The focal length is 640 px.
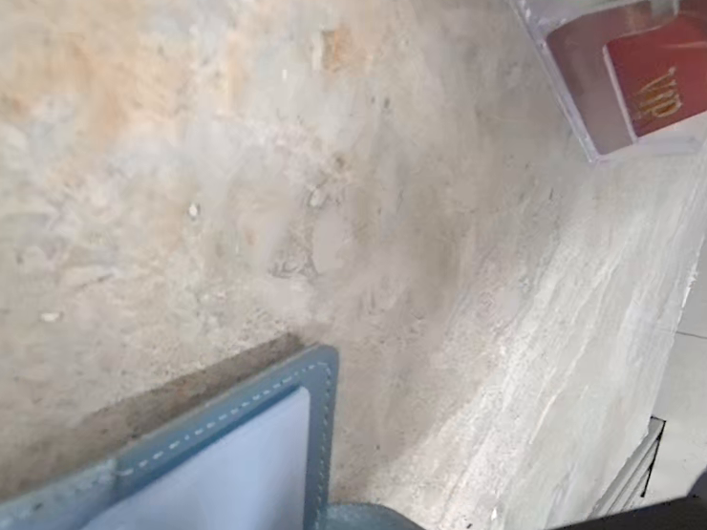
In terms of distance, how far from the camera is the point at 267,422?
4.52 inches

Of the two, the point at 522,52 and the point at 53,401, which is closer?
the point at 53,401

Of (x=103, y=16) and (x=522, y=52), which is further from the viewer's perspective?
(x=522, y=52)

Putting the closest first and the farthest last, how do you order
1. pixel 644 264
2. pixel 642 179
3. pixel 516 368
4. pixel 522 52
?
pixel 522 52 < pixel 516 368 < pixel 642 179 < pixel 644 264

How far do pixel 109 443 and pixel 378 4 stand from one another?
0.090 m

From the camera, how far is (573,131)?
0.249 meters

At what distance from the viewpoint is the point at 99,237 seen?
81 mm

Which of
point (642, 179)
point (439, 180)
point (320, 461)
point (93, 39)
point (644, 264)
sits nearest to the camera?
point (93, 39)

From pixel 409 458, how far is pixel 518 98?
98mm

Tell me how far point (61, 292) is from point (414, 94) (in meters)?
0.093

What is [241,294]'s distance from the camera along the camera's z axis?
0.358 feet

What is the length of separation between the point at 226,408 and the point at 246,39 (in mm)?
55

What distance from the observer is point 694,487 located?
135mm

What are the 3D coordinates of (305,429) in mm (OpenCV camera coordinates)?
(-10, 31, 126)

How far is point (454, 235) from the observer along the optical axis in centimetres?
18.3

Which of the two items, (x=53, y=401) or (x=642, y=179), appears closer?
(x=53, y=401)

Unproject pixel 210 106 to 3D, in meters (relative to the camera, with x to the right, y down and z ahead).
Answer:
(-0.022, -0.021, 0.096)

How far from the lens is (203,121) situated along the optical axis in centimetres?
9.5

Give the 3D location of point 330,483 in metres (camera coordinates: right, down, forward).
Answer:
(-0.006, 0.049, 0.150)

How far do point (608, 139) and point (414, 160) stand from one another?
12.4 cm

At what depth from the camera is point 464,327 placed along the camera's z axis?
204 millimetres

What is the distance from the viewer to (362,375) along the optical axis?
15.4 centimetres
